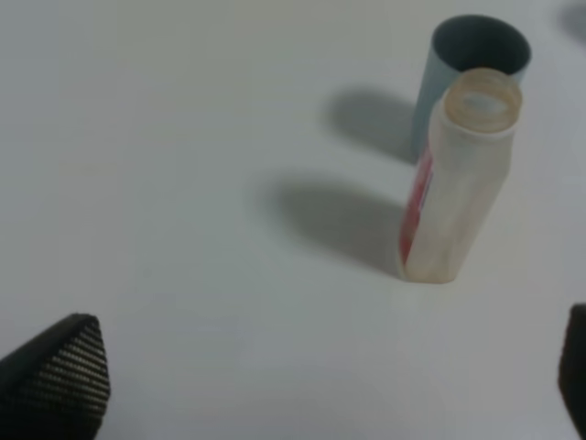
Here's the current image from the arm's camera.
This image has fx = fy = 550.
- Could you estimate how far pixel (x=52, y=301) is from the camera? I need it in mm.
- Approximately 371 millimetres.
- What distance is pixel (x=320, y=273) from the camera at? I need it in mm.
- Approximately 391 millimetres.
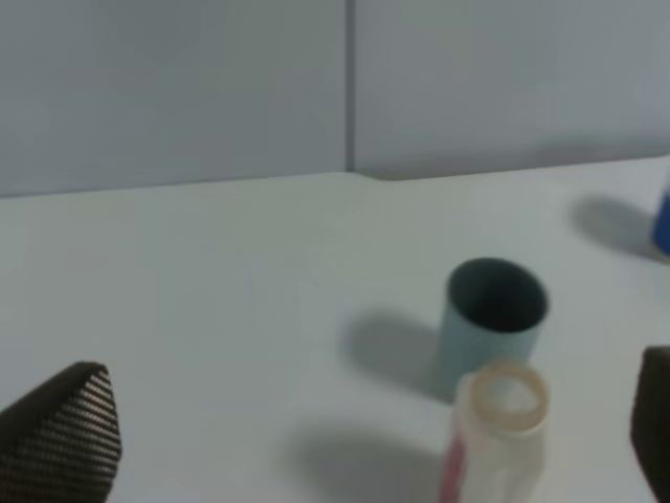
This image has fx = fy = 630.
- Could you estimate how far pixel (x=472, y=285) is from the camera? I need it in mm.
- Approximately 450 millimetres.
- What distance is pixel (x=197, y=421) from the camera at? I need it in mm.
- Approximately 452 millimetres.
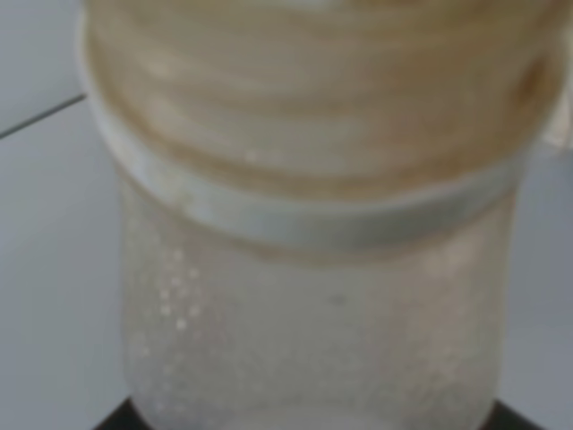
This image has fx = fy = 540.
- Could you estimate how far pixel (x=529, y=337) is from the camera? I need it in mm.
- Approximately 444 millimetres.
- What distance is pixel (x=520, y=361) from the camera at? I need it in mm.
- Approximately 446 millimetres.
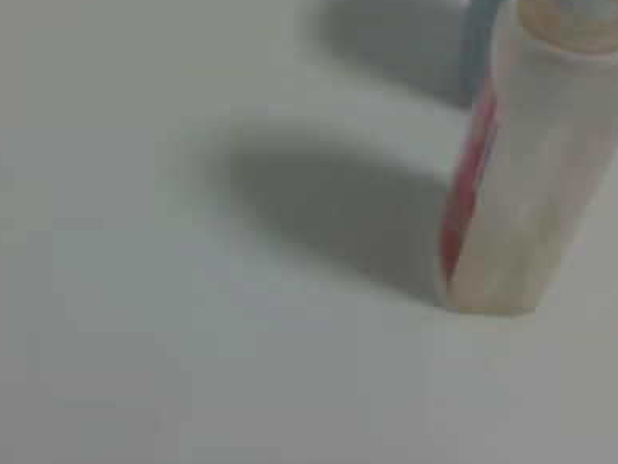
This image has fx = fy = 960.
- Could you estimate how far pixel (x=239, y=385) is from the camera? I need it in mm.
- Approximately 367 millimetres.
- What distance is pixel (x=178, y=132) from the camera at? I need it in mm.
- Approximately 439 millimetres.
